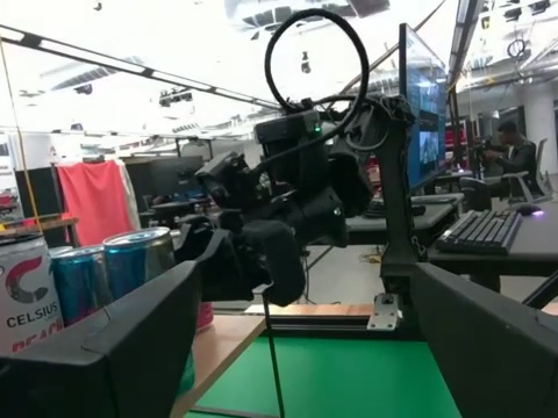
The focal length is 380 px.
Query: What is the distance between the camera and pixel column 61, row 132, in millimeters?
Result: 4903 mm
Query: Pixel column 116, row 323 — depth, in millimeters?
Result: 67 mm
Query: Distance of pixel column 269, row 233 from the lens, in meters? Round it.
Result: 0.27 m
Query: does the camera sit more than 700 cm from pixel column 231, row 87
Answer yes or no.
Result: no
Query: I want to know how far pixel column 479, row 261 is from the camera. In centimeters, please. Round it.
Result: 90 cm
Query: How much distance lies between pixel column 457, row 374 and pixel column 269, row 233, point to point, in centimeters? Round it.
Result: 19 cm
